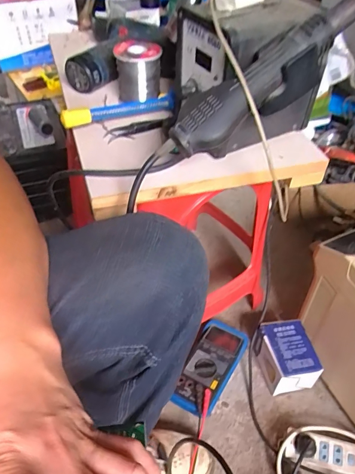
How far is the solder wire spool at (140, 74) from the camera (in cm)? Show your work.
Edge pixels: (137, 40), (137, 101)
Actual span ≈ 8.5 cm
Span in pixels = 101 − 40 = 61 px
Focal length ≈ 380 px
Depth = focal length × actual span / span in pixels = 380 × 8.5 / 61 = 53.0 cm
